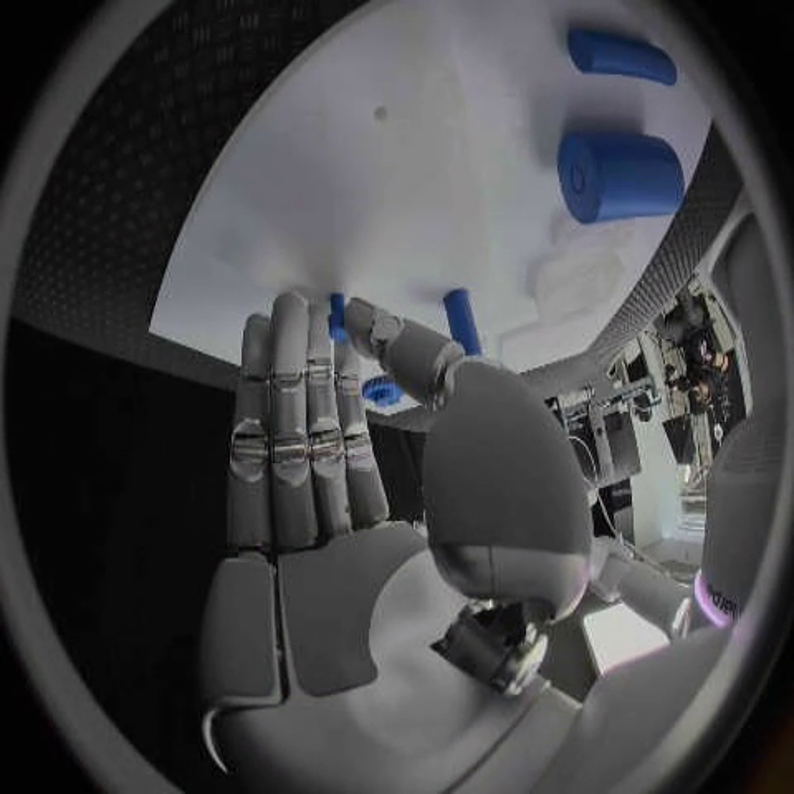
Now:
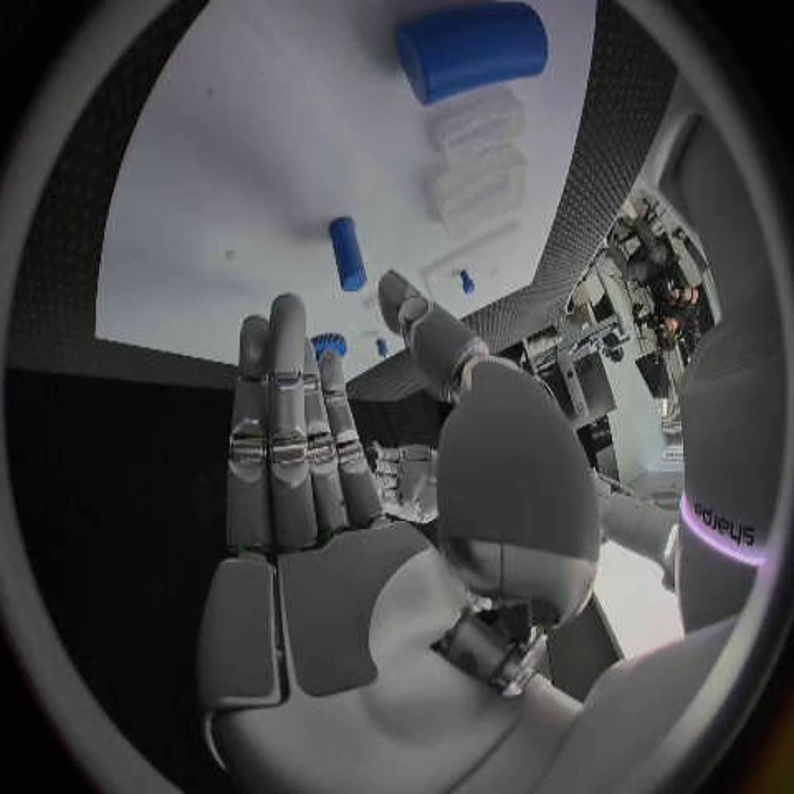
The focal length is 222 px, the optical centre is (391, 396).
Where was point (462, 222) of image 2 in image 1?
[550, 302]
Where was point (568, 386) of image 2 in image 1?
[596, 443]
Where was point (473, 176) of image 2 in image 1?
[574, 267]
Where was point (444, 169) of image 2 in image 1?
[553, 259]
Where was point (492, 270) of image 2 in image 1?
[559, 339]
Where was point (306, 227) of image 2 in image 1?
[418, 282]
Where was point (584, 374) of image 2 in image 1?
[613, 433]
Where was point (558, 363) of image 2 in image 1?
[588, 417]
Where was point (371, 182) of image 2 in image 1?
[491, 257]
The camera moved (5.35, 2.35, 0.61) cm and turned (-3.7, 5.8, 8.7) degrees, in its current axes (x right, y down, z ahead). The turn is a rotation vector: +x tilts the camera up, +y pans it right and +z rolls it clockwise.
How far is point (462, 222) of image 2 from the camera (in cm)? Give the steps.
Same point in image 1: (550, 302)
Lens distortion: too large to triangulate
Estimated depth ≈ 16.9 cm
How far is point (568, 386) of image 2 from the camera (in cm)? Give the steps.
Same point in image 1: (596, 443)
Lens distortion: too large to triangulate
Estimated depth ≈ 103.3 cm
